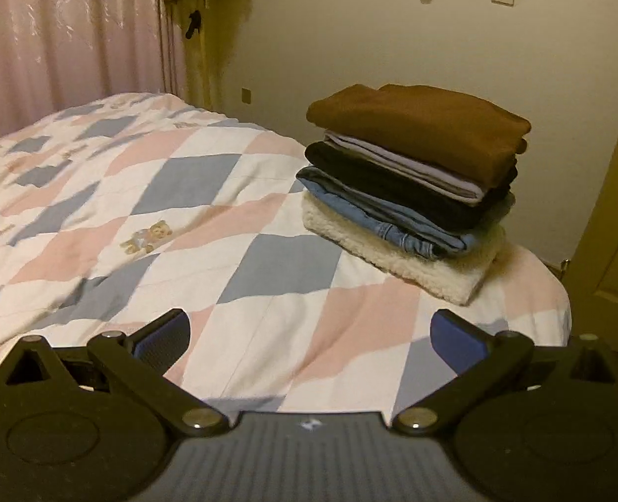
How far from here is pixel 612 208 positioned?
31.06 inches

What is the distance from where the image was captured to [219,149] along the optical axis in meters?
0.667

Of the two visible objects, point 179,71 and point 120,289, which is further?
point 179,71

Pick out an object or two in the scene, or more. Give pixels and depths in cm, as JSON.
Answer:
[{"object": "brown sweater", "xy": [422, 125], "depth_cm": 37.2}]

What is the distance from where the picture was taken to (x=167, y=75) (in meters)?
1.816

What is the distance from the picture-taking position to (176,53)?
5.823 ft

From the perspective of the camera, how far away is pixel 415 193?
0.397m

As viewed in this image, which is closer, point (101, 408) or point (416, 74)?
point (101, 408)

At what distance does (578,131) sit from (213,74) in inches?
81.18

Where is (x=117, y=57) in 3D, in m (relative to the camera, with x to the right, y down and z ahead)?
(-1.029, -1.009, 1.573)

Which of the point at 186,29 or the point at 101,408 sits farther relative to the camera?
the point at 186,29

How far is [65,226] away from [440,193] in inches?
23.14

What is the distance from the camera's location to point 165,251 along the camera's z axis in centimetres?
48.4

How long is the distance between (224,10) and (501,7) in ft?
5.143

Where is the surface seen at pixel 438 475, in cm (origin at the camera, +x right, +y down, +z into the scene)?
(2.0, 3.5, 4.8)

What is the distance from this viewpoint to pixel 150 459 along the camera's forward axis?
4.9cm

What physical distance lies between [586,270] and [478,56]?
2.775 ft

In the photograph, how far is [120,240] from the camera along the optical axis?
508 mm
